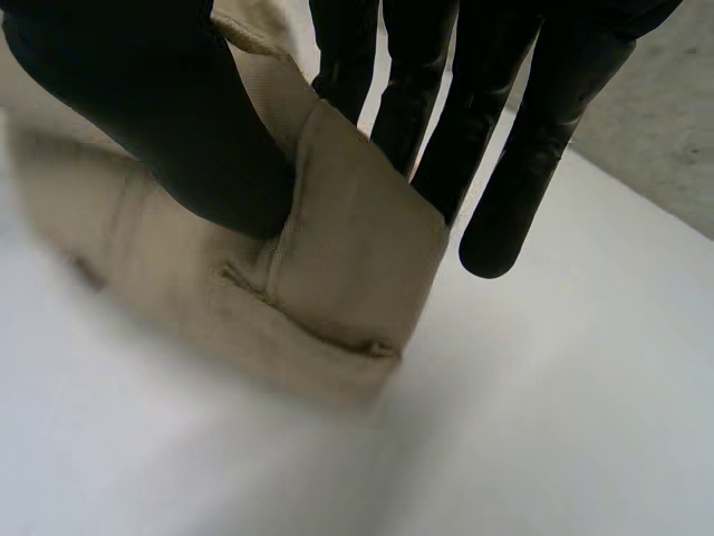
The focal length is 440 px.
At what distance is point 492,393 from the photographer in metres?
0.257

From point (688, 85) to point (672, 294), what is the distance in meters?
0.305

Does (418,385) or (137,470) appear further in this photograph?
(418,385)

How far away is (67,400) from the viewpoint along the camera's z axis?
197 mm

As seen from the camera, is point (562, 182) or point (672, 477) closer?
point (672, 477)

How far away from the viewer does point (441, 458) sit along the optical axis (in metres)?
0.221

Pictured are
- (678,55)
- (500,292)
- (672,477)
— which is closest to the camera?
(672,477)

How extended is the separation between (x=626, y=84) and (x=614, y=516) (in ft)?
1.865

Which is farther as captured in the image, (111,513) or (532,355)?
(532,355)

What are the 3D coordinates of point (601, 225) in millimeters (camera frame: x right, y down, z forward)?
(278, -44, 488)

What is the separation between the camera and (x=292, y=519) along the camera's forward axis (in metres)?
0.187

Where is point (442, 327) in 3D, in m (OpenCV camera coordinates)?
(0.058, 0.041, 0.288)

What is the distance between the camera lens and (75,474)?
0.592 feet

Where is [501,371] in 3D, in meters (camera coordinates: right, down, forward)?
(0.092, 0.066, 0.272)

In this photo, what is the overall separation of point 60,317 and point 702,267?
60.2 cm

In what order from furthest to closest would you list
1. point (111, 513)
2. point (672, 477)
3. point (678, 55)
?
point (678, 55), point (672, 477), point (111, 513)

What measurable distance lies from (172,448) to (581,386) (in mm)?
242

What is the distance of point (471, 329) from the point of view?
292 millimetres

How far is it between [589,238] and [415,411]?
0.319m

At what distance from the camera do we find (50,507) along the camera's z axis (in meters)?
0.173

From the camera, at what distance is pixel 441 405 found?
0.243 metres

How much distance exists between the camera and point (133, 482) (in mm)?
183

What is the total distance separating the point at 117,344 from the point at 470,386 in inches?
7.59
